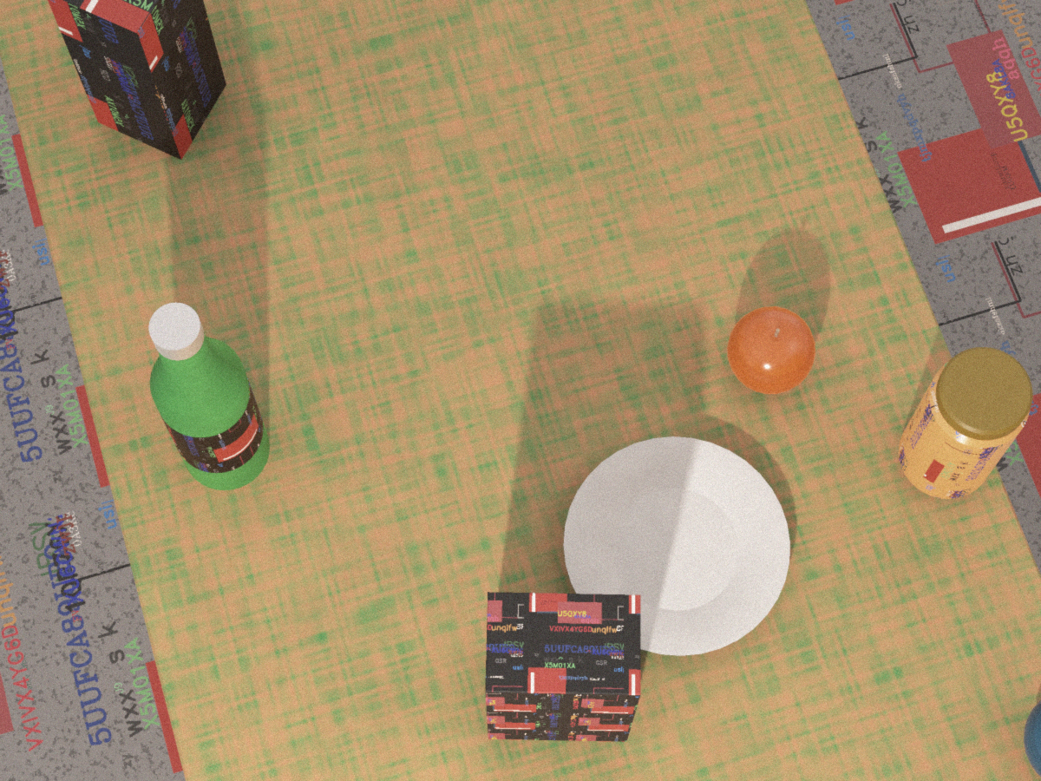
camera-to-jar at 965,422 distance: 1.28 metres
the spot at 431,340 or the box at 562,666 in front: the box at 562,666
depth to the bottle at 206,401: 1.26 metres
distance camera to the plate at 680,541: 1.39 metres
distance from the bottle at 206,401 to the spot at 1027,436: 1.23 metres
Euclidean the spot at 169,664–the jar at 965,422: 0.54 metres
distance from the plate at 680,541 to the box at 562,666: 0.21 metres
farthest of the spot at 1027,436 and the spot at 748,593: the spot at 1027,436
